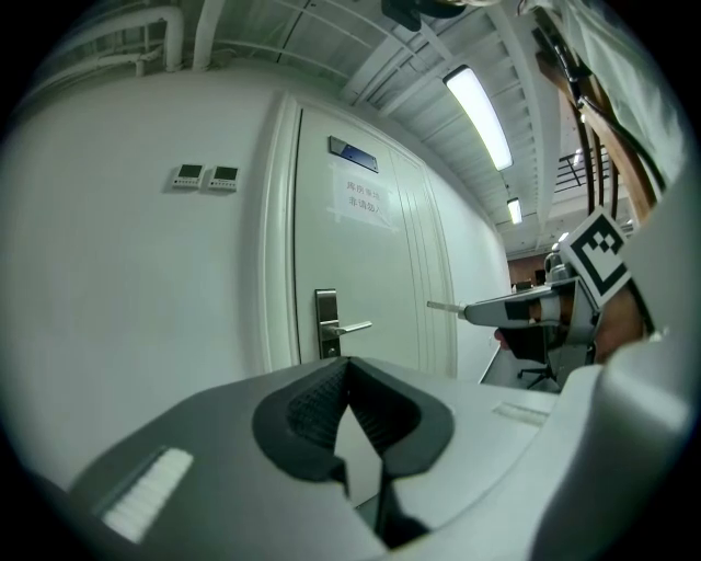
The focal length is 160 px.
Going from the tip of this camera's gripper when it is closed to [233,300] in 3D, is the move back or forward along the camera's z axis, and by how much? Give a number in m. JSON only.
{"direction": "forward", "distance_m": 0.248}

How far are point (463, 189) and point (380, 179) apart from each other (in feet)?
5.744

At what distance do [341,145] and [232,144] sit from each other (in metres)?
0.450

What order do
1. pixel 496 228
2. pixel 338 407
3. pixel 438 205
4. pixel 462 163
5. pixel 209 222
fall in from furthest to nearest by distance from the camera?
pixel 496 228 > pixel 462 163 > pixel 438 205 > pixel 209 222 > pixel 338 407

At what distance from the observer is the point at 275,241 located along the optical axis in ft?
1.393

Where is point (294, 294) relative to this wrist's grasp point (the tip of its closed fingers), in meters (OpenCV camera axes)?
(-0.164, -0.016, 0.339)

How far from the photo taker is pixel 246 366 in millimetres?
348

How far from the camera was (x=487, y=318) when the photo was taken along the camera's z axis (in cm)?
14.4

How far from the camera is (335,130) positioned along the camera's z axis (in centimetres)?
62.0

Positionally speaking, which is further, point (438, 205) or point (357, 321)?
point (438, 205)

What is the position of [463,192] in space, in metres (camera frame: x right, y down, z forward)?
(1.398, -1.090, 1.652)

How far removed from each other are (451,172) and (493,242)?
1594mm

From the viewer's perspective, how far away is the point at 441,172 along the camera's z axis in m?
1.328

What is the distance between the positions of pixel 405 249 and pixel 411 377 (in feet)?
2.445

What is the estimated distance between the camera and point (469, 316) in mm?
164

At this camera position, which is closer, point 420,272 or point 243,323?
point 243,323

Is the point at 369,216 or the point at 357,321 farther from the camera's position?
the point at 369,216

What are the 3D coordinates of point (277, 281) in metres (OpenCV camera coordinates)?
(-0.191, 0.000, 0.418)

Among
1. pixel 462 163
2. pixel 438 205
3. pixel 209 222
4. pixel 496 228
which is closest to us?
pixel 209 222

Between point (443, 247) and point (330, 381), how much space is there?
3.609 ft

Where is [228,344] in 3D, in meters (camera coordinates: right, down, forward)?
(-0.294, 0.154, 0.334)

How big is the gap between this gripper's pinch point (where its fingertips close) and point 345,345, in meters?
0.432

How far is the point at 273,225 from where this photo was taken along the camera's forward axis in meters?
0.423

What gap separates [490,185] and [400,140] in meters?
1.807

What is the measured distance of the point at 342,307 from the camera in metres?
0.526

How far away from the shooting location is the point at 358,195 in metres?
0.633

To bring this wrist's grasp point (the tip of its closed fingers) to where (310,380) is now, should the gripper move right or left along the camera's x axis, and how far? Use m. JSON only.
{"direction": "left", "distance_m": 0.028}
